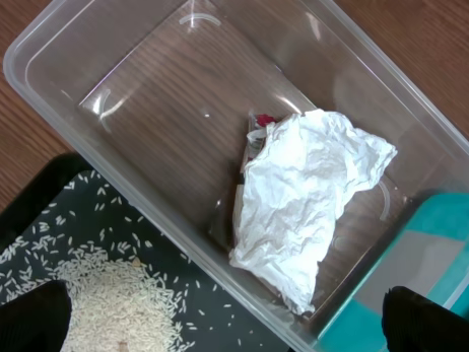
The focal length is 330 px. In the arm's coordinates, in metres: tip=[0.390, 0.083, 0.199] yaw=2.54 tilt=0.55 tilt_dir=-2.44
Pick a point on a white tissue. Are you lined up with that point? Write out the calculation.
White tissue: at (321, 161)
Spot straight below the gripper: (197, 249)
Gap right in the picture: about 0.105 m
Gap up in the picture: about 0.066 m
Picture right, in the arm's axes = (cos(yaw), sin(yaw)) = (cos(2.54), sin(2.54)) = (-0.824, 0.566)
Picture up, in the arm's axes = (-sin(yaw), cos(yaw)) = (-0.566, -0.824)
Move = gap right * picture right + gap up * picture up = 0.105 * (-0.824, 0.566) + 0.066 * (-0.566, -0.824) = (-0.124, 0.005) m
New position = tip + move = (0.390, 0.083) + (-0.124, 0.005) = (0.266, 0.088) m
Length of the move = sqrt((-0.124)^2 + 0.005^2) = 0.124 m
Lined up (within 0.02 m)? 0.124 >= 0.02, so no
